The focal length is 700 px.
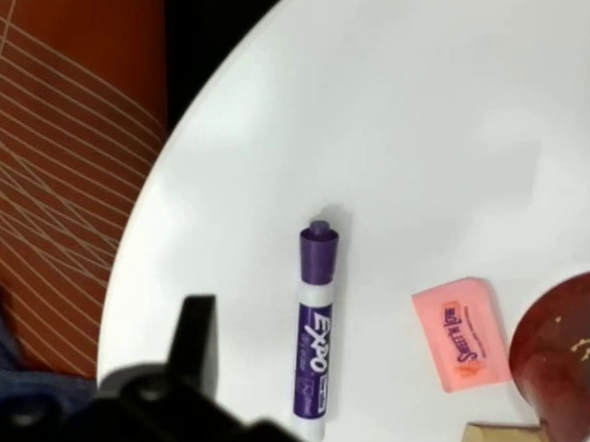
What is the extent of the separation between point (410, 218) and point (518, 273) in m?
0.060

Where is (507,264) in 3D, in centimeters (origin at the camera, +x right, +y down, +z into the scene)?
(10.1, 2.1, 33.6)

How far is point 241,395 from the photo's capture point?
0.365 metres

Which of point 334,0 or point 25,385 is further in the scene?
point 25,385

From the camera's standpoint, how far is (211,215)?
0.324m

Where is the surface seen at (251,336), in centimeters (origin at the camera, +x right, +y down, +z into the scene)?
(-2.2, 5.9, 35.1)

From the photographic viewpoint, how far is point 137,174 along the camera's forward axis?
2.027ft

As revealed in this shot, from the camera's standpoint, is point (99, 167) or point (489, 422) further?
point (99, 167)

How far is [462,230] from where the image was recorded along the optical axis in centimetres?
32.9

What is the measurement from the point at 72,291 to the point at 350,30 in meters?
0.440

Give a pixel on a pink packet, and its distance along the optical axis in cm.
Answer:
[462, 333], 34.9 cm

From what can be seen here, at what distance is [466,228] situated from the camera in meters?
0.329

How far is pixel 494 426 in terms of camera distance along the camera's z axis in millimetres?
372

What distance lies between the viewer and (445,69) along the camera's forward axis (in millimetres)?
299

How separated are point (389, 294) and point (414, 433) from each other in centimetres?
8.7

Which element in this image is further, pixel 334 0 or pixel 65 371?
pixel 65 371

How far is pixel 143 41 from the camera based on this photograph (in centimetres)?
59.2

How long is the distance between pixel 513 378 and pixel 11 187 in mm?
443
